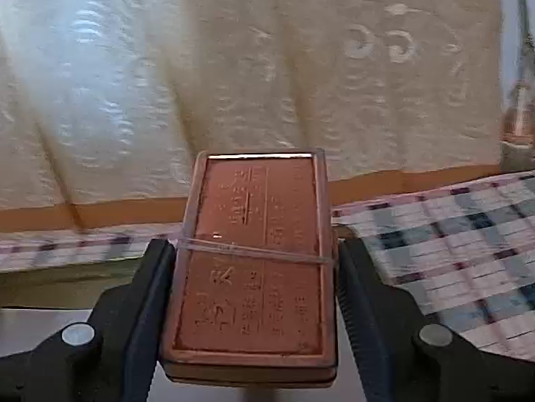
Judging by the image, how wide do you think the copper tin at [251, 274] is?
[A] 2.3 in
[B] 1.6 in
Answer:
[B]
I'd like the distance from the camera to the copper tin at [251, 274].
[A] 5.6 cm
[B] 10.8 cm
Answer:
[B]
